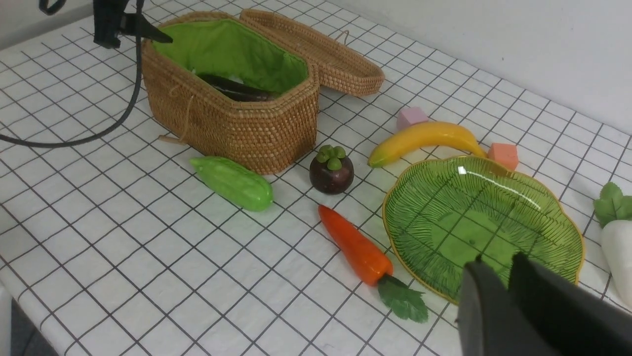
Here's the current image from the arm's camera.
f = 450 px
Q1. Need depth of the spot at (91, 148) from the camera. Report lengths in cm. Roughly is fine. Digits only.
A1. 67

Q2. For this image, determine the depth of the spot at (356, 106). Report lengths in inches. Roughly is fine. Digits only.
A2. 31

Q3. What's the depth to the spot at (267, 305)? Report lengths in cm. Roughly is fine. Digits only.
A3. 52

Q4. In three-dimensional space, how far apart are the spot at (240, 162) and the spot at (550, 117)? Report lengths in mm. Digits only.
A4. 547

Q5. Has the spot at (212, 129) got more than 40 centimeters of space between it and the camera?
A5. yes

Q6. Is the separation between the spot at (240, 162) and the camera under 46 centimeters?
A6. no

